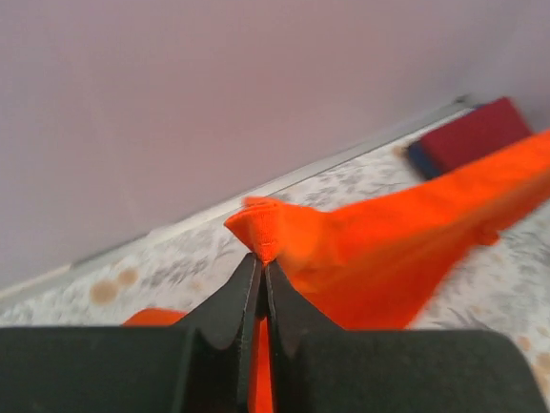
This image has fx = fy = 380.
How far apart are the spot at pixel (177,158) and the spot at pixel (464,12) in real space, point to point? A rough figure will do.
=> 56 cm
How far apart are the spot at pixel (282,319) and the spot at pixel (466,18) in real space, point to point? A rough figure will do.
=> 79 cm
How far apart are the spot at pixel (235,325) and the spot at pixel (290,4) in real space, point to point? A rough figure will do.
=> 46 cm
